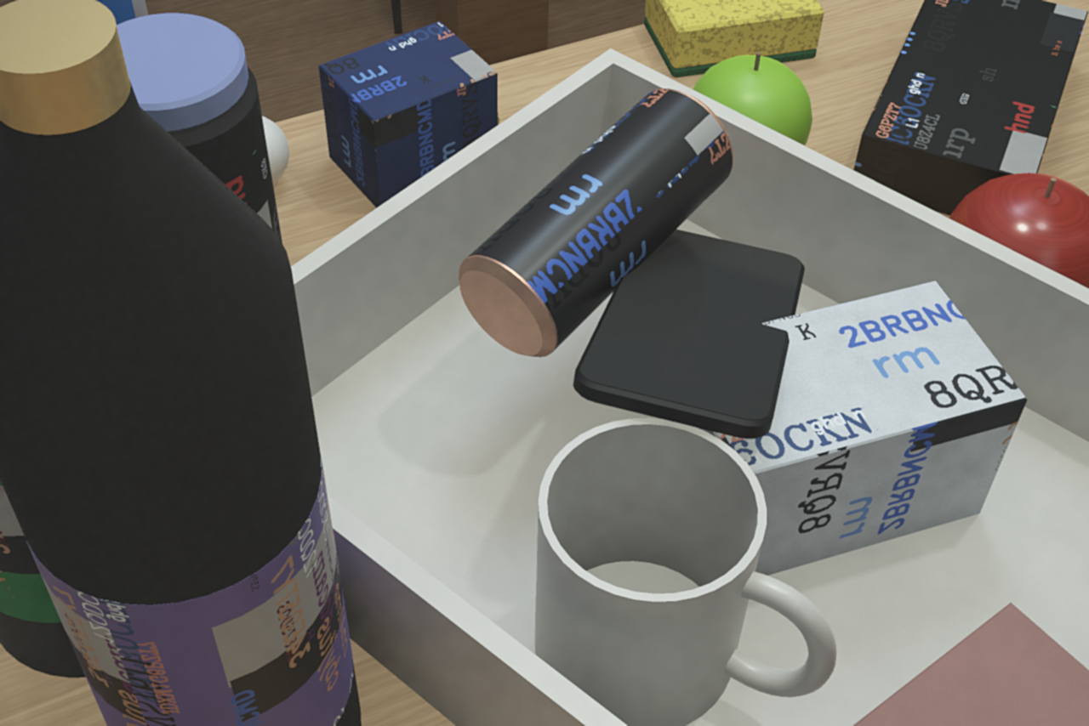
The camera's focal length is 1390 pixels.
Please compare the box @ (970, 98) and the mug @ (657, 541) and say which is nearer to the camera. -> mug
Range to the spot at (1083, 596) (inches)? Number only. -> 22
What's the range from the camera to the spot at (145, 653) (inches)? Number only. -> 16
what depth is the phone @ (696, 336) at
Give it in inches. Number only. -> 22
